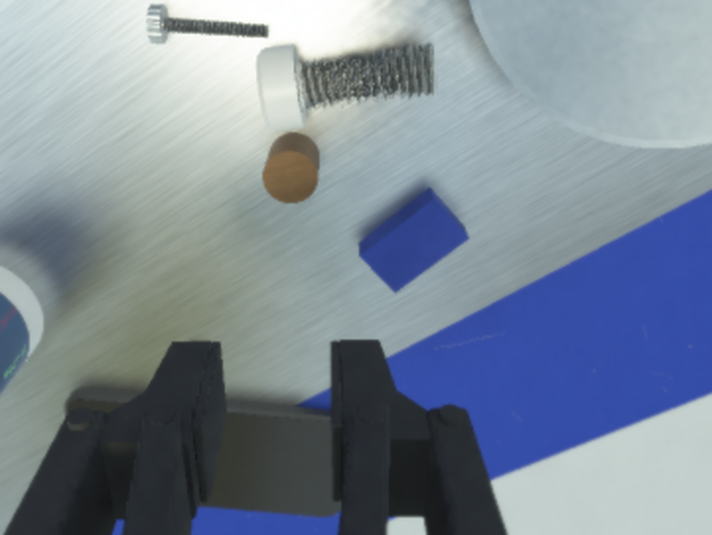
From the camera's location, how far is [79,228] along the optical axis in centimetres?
27.3

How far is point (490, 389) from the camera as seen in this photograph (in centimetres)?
32.4

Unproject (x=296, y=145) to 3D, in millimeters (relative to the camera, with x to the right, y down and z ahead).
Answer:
(-23, -48, 241)

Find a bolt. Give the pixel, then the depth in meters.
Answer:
(338, 81), 0.223 meters

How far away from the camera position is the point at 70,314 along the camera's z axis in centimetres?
29.4

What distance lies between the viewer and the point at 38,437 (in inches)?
12.98

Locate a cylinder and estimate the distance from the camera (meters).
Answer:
(292, 168), 0.237 meters

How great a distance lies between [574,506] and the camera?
136.0cm

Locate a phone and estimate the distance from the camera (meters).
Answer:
[257, 455], 0.327 meters

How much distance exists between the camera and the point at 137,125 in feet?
0.83

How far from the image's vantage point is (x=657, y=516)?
1378 mm

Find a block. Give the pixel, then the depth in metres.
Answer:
[413, 241], 0.266 metres

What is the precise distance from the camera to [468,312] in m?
0.30

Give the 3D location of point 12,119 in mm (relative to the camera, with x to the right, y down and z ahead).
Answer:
(-141, -61, 249)
